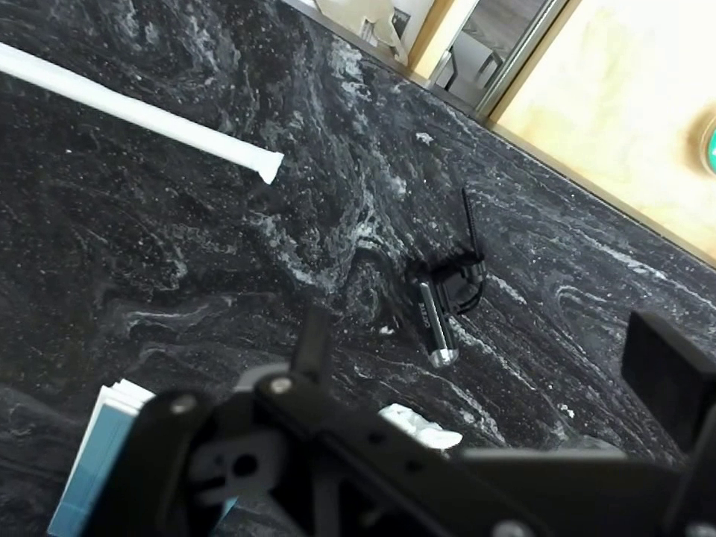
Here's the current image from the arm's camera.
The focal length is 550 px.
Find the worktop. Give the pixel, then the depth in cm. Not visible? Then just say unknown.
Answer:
(x=78, y=283), 46.3 cm
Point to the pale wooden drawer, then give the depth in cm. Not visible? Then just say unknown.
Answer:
(x=614, y=127), 49.0 cm
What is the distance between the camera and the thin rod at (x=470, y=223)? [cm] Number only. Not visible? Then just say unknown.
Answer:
39.2
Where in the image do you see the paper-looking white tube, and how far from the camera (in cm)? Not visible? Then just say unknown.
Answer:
(x=115, y=106), 38.5 cm
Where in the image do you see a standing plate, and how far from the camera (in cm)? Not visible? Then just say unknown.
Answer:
unknown
